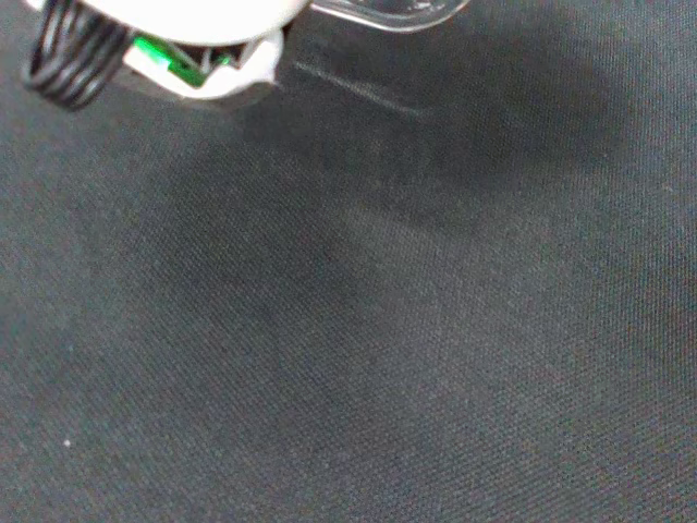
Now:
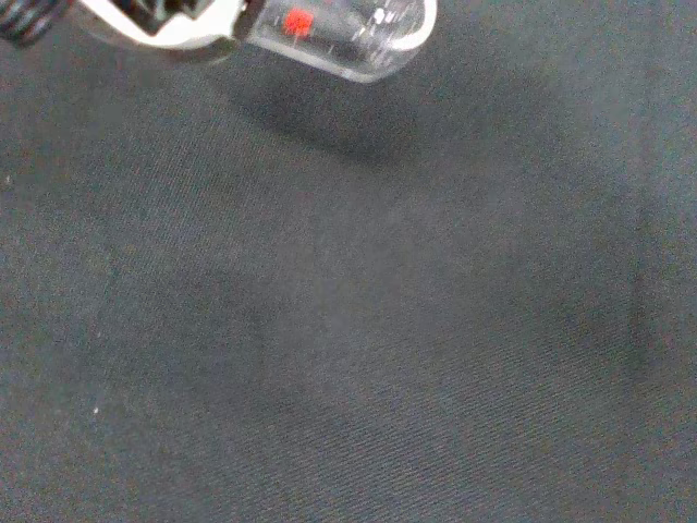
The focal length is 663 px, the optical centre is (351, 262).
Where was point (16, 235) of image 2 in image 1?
out of view
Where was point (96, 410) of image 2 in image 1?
[68, 441]
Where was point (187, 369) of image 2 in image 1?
[185, 387]
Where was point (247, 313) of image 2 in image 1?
[259, 311]
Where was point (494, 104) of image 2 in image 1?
[560, 31]
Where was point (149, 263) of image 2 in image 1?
[136, 259]
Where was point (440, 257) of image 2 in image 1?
[506, 222]
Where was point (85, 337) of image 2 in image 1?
[58, 355]
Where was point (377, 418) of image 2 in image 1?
[437, 436]
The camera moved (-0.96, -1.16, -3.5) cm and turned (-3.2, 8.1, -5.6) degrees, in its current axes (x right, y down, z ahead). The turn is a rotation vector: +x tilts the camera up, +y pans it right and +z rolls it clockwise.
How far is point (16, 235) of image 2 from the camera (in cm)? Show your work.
Match in image 1: out of view, so can't triangulate
Depth by eye ≈ 14.3 cm
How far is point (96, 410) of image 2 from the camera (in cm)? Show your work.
Match in image 1: (68, 441)
Lens distortion: small
With the camera's turn undone = (68, 441) rotated by (3.2, -8.1, 5.6) degrees = (-62, 379)
Disparity in x = -62 - 96 = -158 px
Pixels from centre = -62 - 351 = -413 px
Depth = (focal length · move right - pixels from centre · move ahead) / disparity = (663 · (-0.96) - (-413) · (-3.5)) / (-158) = (-636.48 - 1445.5) / (-158) = -2081.98 / (-158) = 13.2 cm
